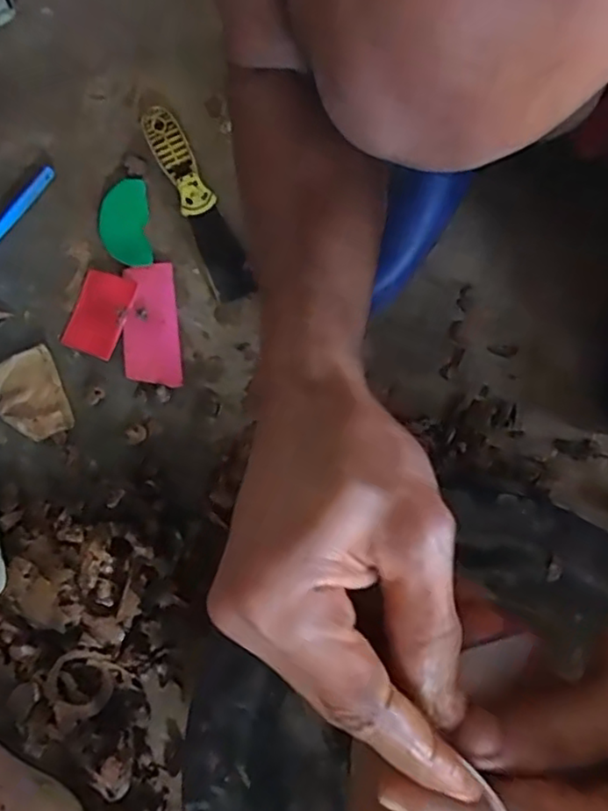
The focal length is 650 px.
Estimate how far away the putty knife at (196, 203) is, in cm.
57.4
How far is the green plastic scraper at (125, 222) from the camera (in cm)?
57.5
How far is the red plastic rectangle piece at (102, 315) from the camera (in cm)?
55.7
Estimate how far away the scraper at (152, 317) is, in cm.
55.3
